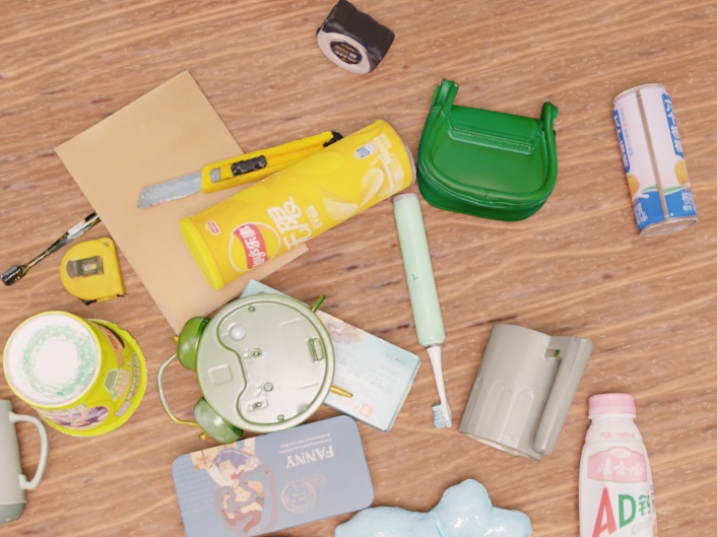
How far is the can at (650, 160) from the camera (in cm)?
87.7
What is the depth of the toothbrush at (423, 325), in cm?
87.0
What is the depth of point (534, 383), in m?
0.771
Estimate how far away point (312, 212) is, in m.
0.815
